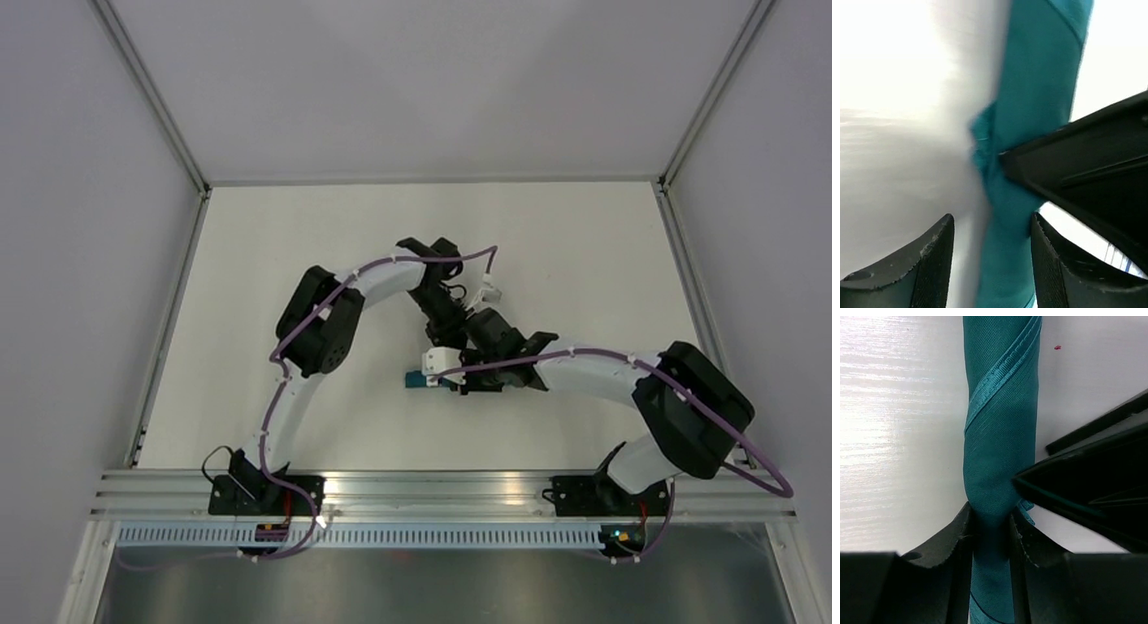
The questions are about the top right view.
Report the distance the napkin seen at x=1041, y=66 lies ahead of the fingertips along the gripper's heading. 2 inches
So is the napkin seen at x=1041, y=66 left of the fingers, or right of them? right
